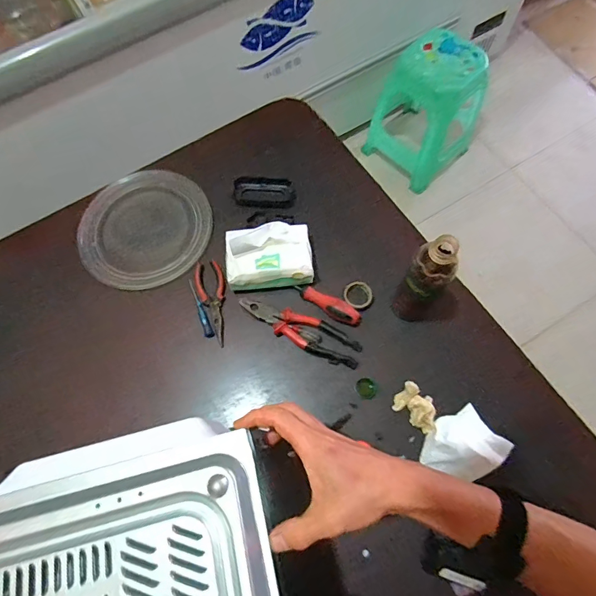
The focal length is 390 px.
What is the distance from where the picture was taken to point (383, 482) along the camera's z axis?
1.066 ft

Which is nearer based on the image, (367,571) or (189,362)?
(367,571)

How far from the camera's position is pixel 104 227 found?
0.743m

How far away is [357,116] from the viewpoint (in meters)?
1.576

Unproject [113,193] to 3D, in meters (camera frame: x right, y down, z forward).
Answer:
(-0.366, -0.206, 0.772)

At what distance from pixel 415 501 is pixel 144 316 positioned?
1.723ft

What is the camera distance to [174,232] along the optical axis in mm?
739

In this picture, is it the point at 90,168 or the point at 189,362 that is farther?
the point at 90,168

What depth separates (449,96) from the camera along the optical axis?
1330 mm

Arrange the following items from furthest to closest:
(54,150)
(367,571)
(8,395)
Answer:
(54,150) > (8,395) > (367,571)

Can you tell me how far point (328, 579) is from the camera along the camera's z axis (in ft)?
1.711

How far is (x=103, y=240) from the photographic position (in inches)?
28.93

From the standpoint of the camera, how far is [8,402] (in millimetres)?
620

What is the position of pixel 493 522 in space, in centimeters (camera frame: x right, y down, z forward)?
(15.8, 18.2, 31.5)

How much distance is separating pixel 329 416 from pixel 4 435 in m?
0.502

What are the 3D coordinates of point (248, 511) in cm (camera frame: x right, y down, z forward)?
(-4.3, 18.7, 34.2)

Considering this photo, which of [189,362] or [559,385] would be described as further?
[559,385]

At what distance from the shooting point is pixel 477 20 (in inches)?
61.03

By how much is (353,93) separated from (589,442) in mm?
1422

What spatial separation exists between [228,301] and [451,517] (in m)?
0.457

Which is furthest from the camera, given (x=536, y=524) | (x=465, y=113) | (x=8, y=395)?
(x=465, y=113)

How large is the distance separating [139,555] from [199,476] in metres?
0.075

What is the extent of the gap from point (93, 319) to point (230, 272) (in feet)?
0.852
